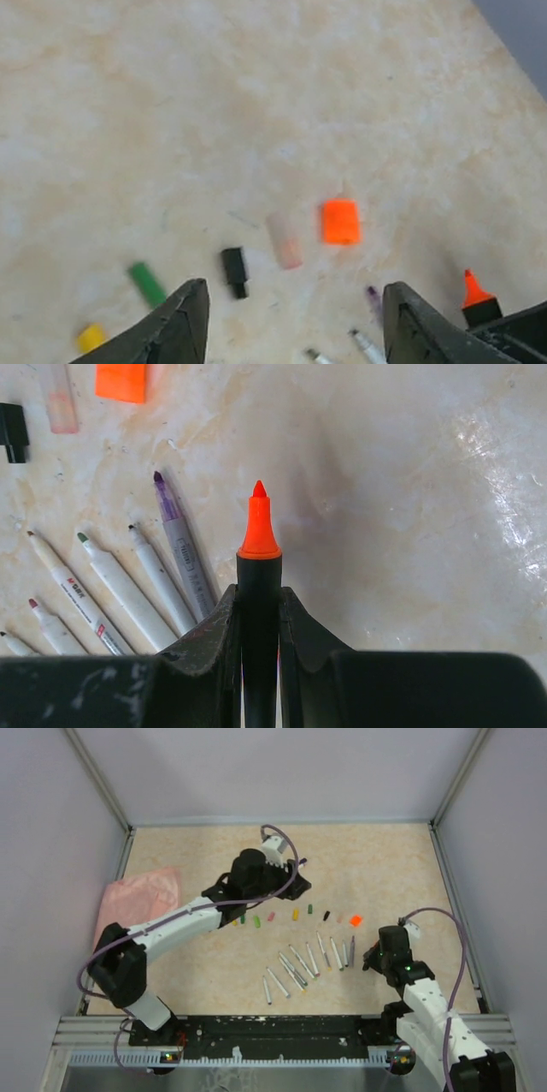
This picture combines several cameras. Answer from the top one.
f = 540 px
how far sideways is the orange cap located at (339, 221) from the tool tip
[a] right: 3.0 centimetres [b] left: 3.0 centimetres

[a]

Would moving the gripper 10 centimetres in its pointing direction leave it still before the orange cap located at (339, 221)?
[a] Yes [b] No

[a]

